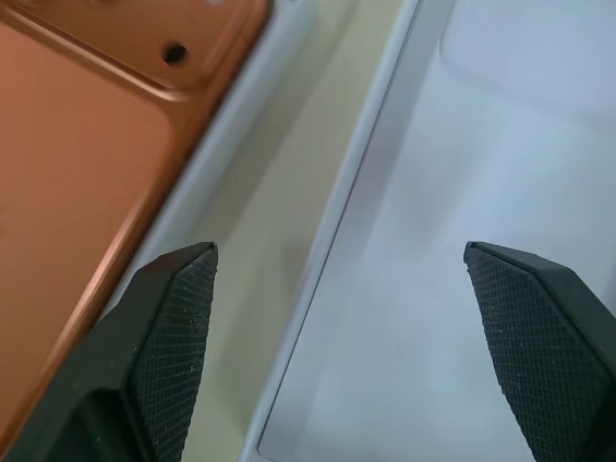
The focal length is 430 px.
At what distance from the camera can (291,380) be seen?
0.132 m

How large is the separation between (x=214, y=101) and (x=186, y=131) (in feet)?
0.037

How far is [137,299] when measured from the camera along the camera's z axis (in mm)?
69

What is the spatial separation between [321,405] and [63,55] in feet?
0.409

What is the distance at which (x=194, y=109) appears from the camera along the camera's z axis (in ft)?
0.374

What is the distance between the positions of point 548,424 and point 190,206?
0.101 m

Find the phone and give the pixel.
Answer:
(60,142)

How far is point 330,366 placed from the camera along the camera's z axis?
0.131 m

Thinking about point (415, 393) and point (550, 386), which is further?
point (415, 393)

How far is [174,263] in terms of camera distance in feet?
0.265

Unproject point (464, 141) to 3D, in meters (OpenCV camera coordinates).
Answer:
(0.050, -0.028, 0.136)

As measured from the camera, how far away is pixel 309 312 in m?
0.134

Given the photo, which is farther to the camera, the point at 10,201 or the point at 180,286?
the point at 10,201

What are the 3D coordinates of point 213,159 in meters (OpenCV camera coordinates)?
(-0.028, -0.021, 0.125)

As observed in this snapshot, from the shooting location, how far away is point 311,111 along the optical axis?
0.142 m

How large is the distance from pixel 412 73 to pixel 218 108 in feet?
0.213

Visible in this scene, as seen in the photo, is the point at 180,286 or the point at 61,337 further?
the point at 61,337

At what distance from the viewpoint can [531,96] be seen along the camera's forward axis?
0.136 metres
